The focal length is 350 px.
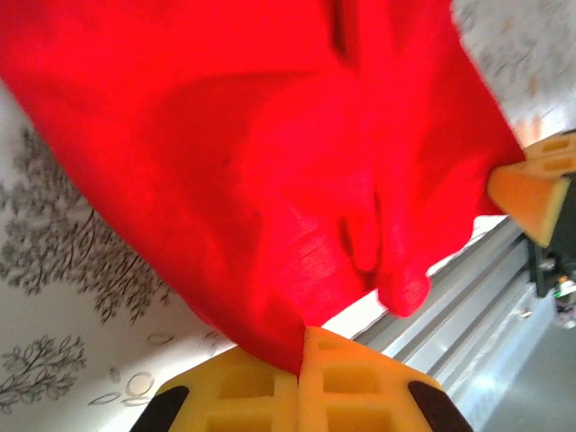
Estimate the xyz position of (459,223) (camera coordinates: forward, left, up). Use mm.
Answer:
(179, -87, -4)

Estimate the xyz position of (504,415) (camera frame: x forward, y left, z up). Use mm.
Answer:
(296, -182, -170)

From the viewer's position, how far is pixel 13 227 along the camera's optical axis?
85 mm

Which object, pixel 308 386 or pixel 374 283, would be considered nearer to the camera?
pixel 308 386

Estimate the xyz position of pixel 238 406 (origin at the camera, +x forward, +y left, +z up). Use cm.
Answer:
(5.9, 0.9, -3.2)

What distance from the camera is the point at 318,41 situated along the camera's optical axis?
0.437ft

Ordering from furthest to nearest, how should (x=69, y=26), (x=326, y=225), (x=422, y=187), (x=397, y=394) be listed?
(x=422, y=187)
(x=326, y=225)
(x=69, y=26)
(x=397, y=394)

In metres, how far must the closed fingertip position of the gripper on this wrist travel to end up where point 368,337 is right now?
0.091

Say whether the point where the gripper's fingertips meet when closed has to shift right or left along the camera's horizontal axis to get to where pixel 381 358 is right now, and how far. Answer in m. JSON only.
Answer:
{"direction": "right", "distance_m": 0.017}

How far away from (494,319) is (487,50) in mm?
199

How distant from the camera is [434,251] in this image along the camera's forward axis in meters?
0.174

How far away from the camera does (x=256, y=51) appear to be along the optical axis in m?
0.118

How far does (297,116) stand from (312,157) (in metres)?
0.016

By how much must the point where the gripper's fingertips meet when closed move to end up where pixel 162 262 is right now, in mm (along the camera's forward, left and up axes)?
(5, 38, 21)

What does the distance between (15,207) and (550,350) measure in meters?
0.471

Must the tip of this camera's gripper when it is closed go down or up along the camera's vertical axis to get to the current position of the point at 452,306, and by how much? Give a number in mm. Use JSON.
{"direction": "down", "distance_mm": 24}

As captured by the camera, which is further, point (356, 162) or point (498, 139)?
point (498, 139)

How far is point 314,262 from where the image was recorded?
13.7 cm

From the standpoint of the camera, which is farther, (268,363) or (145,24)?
(145,24)

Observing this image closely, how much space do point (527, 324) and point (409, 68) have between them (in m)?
0.284

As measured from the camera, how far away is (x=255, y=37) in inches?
4.59

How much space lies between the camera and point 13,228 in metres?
0.085

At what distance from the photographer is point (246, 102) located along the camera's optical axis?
0.374 ft

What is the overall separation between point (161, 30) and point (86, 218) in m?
0.056

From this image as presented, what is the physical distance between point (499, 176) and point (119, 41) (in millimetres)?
166

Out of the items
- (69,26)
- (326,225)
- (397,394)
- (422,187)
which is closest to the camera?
(397,394)

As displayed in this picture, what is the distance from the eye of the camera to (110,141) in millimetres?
90
